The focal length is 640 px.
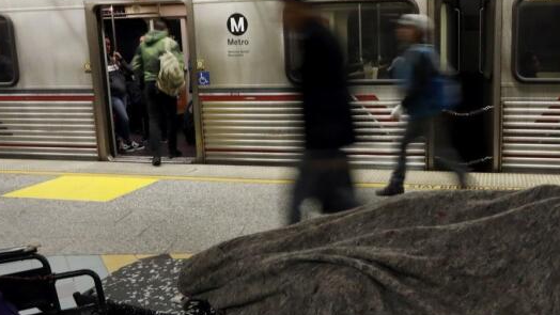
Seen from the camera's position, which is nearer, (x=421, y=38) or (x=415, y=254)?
(x=415, y=254)

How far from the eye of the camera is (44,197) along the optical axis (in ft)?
21.7

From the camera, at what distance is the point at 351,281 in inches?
76.0

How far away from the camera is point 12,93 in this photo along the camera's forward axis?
8.57 meters

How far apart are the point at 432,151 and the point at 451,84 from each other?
76.6 inches

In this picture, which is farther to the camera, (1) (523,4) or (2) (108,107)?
(2) (108,107)

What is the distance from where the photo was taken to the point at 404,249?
6.54 ft

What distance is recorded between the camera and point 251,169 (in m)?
7.45

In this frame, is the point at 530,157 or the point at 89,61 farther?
the point at 89,61

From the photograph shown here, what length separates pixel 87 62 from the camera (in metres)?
8.04

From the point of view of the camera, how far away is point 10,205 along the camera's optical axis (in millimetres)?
6325

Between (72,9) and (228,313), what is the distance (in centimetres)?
661

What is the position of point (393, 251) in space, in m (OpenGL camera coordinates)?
(0.36, -0.30, -1.97)

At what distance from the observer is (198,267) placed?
7.86 ft

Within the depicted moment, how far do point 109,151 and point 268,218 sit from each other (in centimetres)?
374

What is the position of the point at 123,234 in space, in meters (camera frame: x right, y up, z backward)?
(-1.17, -0.60, -5.12)

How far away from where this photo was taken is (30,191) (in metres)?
6.88

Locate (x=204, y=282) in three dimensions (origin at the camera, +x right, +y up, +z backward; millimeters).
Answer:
(-260, -451, -2351)

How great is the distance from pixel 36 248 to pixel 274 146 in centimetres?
504

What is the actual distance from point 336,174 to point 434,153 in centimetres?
303

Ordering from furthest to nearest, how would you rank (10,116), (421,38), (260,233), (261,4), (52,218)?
(10,116) → (261,4) → (52,218) → (421,38) → (260,233)

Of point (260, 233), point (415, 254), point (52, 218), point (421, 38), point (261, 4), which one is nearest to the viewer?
point (415, 254)

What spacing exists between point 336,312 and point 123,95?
7.80 meters
